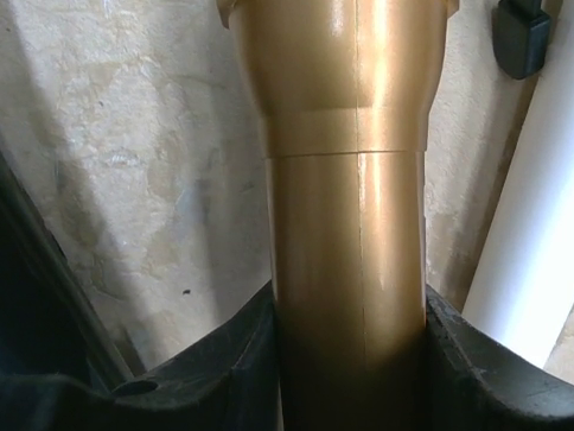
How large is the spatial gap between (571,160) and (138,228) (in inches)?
4.78

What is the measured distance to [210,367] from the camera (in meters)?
0.09

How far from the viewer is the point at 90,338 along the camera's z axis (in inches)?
5.24

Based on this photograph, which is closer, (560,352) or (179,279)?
(179,279)

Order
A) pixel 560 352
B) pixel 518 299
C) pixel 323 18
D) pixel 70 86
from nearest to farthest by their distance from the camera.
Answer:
pixel 323 18
pixel 70 86
pixel 518 299
pixel 560 352

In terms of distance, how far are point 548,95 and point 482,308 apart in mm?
70

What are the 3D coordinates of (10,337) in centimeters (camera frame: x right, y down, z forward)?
(-5.9, 2.6, 11.8)

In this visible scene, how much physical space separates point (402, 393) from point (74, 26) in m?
0.11

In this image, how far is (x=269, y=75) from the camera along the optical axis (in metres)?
0.10

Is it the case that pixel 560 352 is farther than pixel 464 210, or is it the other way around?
pixel 560 352

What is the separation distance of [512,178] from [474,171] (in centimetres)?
1.6

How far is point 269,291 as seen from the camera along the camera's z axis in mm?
129

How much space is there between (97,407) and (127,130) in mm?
104

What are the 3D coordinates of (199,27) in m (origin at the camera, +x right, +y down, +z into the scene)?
(-0.021, -0.046, 0.131)

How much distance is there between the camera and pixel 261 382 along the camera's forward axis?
0.296ft

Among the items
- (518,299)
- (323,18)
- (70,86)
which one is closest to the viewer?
(323,18)

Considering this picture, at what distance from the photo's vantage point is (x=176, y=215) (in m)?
0.15

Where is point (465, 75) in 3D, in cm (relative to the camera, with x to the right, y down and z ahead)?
(5.4, -4.2, 15.0)

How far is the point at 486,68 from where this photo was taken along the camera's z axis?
15.0cm

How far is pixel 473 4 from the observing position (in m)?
0.14

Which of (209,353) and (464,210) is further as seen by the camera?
(464,210)

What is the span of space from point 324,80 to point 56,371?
0.297 ft

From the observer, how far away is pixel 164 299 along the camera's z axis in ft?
0.52
